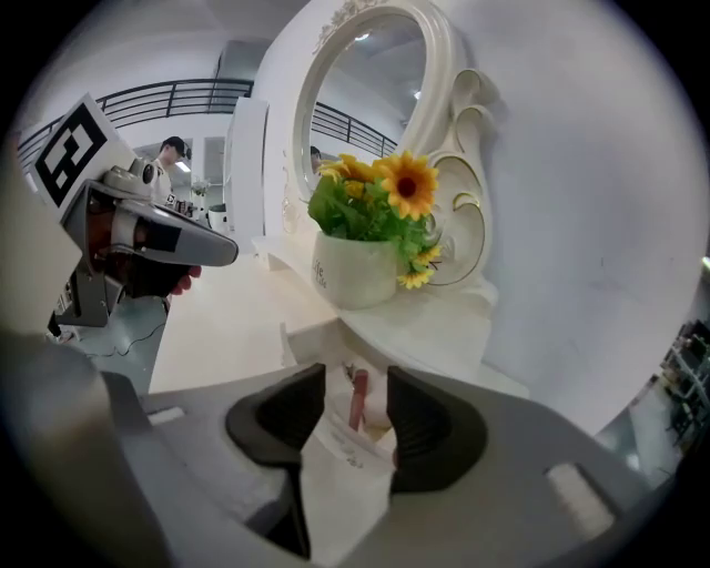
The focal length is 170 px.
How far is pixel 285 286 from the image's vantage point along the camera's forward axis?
42.5cm

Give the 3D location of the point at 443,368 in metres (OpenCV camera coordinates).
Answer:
(0.071, 0.070, 0.122)

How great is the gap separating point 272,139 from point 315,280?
128.5 cm

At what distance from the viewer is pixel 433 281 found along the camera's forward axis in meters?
0.224

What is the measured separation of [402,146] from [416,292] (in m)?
0.217

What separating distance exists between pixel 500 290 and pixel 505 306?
0.080 feet

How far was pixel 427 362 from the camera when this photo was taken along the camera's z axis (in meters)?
0.128

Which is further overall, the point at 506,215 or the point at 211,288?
the point at 211,288

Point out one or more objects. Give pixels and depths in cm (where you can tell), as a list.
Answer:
- slim reddish makeup stick (358,398)
- pot (356,272): 17.4 cm
- small open vanity drawer (304,337): 18.7 cm

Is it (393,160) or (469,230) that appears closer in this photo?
(393,160)

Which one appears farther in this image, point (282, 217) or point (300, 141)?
point (282, 217)

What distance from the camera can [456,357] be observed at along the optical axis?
5.16 inches

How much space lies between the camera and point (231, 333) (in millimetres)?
254

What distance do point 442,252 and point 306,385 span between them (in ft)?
0.712

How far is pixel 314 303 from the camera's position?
0.364 meters

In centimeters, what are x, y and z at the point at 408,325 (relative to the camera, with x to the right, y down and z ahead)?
(5.5, 4.3, 17.0)

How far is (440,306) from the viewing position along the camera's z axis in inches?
8.12

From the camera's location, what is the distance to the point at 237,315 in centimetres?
29.9
